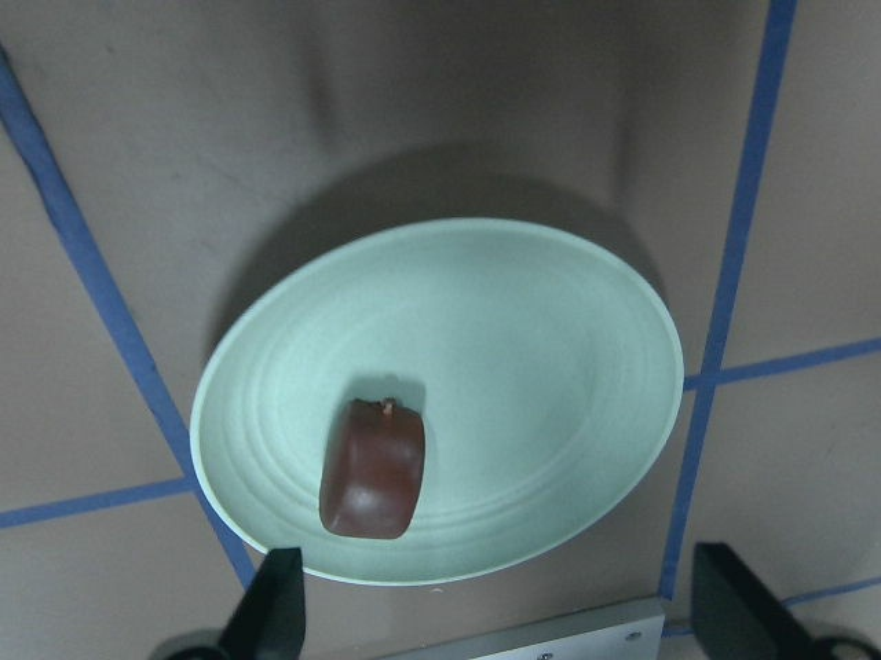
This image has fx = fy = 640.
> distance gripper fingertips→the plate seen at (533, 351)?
Looks like 125 mm.
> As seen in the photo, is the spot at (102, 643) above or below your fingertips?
In the photo, the spot at (102, 643) is below the fingertips.
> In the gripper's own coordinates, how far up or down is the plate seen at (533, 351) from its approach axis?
Move 37 mm up.
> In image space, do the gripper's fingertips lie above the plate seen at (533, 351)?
No.
